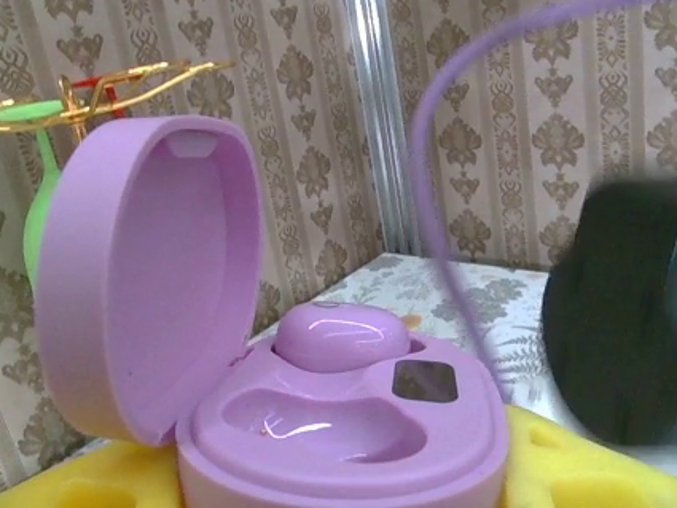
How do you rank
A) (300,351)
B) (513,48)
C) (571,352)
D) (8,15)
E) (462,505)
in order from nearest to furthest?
(462,505) < (300,351) < (571,352) < (8,15) < (513,48)

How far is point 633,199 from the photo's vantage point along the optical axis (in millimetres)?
142

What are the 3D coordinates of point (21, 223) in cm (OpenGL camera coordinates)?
(-29.1, 2.8, -56.6)

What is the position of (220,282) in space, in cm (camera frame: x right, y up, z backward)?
(-1.8, -0.4, -9.8)

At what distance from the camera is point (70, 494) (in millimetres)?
68

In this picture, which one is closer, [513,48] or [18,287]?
[18,287]

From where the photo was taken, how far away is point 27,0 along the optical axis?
546 mm

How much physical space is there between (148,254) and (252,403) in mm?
23

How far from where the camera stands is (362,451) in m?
0.071

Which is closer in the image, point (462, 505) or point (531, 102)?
point (462, 505)

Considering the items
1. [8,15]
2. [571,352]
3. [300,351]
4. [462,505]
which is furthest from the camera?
[8,15]

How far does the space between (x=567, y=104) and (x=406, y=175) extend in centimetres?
26.6

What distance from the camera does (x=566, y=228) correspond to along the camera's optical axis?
0.817 metres

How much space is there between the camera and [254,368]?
0.086 m

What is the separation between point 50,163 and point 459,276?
53.2 cm

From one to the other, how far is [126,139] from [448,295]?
0.741 metres

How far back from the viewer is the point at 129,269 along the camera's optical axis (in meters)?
0.075

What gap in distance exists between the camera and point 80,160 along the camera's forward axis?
0.205 feet

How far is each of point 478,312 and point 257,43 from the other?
0.421 metres

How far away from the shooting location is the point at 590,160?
763 mm

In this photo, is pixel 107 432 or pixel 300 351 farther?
pixel 300 351

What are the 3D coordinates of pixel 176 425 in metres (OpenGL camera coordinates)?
(-0.019, -0.020, -0.072)

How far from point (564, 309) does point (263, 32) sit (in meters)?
0.673
